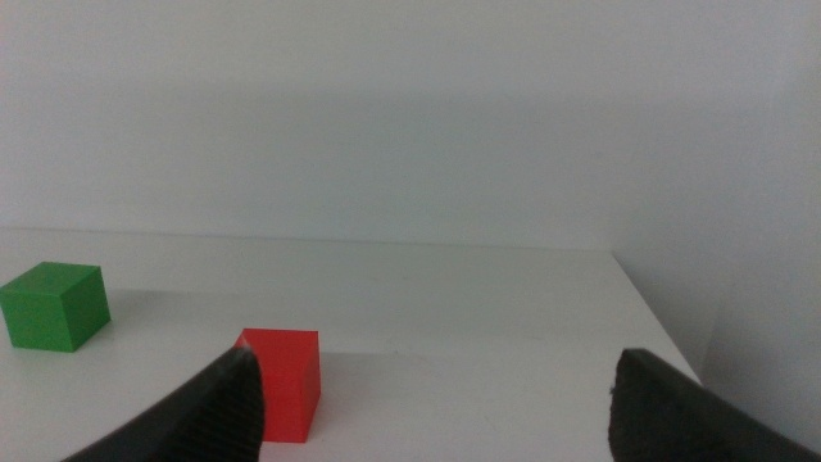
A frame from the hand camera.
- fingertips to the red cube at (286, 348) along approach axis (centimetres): 21.6
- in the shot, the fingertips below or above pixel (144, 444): above
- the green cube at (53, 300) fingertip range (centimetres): 41.5
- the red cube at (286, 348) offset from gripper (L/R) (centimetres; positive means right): -8.3
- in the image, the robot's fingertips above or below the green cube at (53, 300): below
